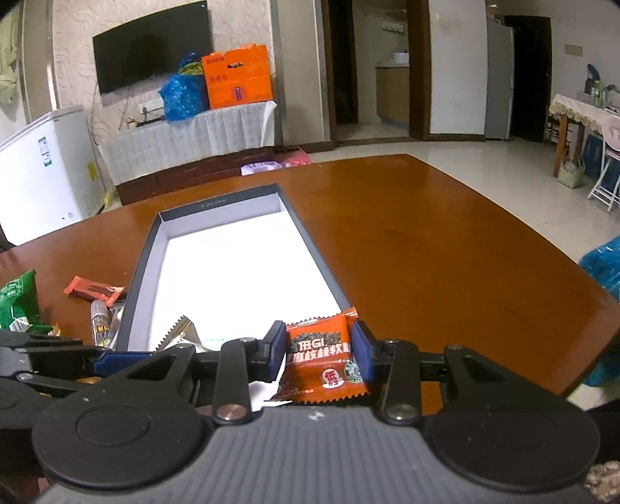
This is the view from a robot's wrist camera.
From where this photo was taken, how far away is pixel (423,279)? The camera is 26.6 cm from pixel (423,279).
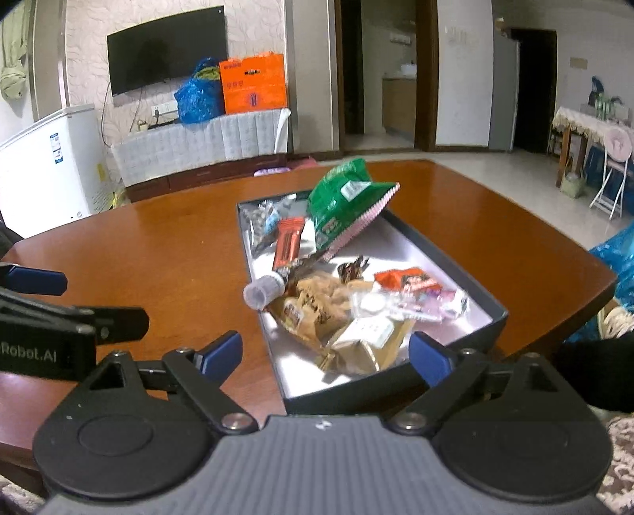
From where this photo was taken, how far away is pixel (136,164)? The camera is 161.0 cm from pixel (136,164).
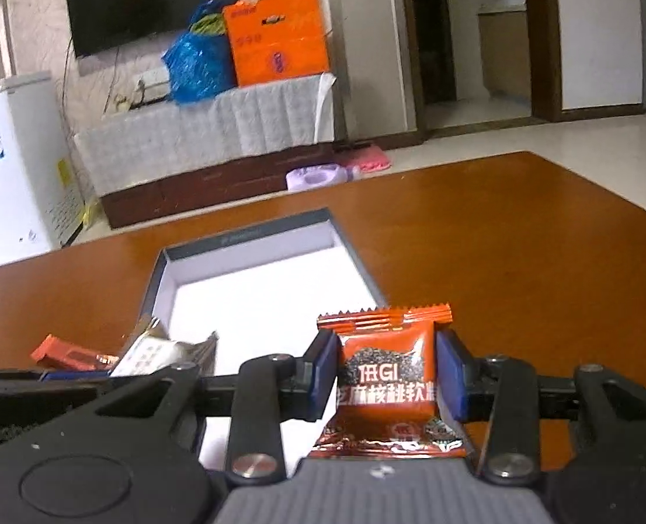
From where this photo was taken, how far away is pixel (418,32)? The camera is 311.3 cm from pixel (418,32).
